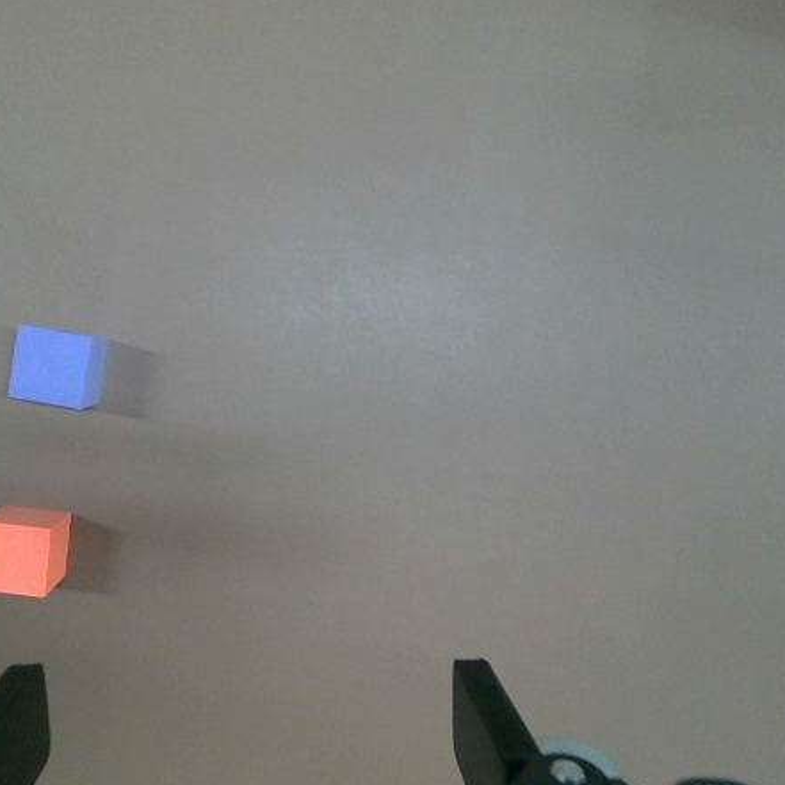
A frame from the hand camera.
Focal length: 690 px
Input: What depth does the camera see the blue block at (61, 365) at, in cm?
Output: 55.9 cm
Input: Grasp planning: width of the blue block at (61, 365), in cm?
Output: 7.2 cm
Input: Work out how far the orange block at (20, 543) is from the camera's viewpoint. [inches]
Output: 22.6 in
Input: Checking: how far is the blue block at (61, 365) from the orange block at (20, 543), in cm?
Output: 15.4 cm
